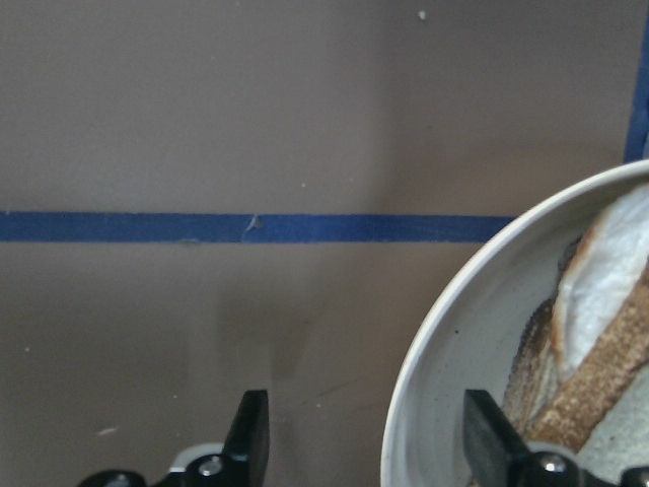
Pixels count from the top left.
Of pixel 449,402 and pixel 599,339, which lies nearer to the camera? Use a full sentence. Of the two, pixel 449,402 and pixel 599,339, the one nearest the camera is pixel 599,339.
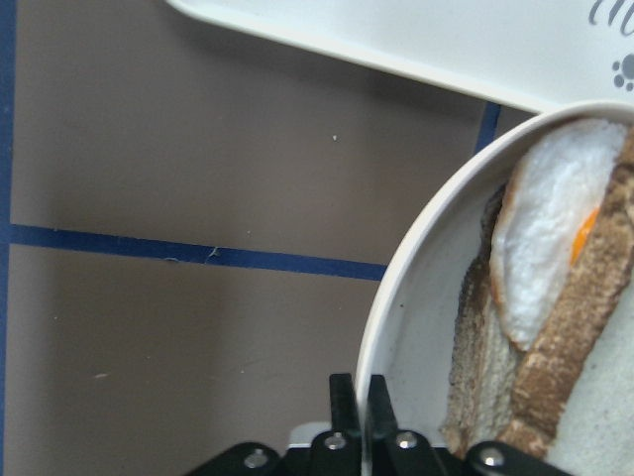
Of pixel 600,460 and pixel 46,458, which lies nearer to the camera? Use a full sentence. Of the two, pixel 600,460 and pixel 46,458, the one nearest the camera is pixel 600,460.
